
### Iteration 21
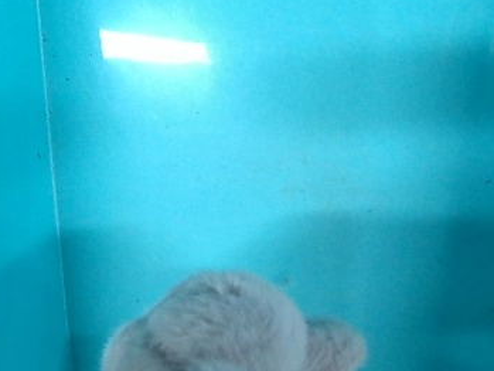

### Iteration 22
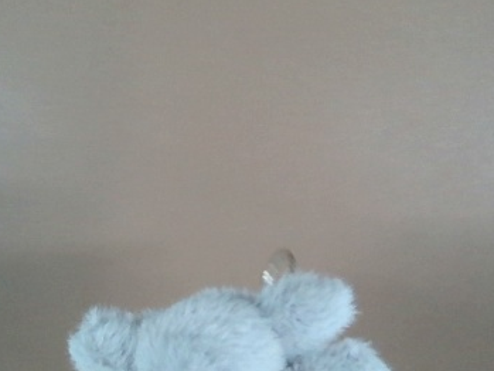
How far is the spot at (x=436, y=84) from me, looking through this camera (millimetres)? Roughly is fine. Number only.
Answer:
382
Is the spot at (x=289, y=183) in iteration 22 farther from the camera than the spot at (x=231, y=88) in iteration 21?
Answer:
Yes.
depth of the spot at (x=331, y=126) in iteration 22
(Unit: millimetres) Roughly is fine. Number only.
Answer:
380
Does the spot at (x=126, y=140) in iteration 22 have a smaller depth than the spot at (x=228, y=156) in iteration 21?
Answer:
No.
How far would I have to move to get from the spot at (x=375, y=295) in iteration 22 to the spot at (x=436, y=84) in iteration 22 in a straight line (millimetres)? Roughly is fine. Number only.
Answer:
151
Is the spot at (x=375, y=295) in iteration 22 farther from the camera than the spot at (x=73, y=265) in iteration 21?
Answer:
Yes.
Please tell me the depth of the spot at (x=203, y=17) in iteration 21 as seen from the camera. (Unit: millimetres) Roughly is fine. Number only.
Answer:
234
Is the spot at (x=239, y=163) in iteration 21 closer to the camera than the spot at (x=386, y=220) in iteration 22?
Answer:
Yes.
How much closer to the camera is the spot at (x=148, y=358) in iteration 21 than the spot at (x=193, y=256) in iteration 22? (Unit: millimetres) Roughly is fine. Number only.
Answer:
248
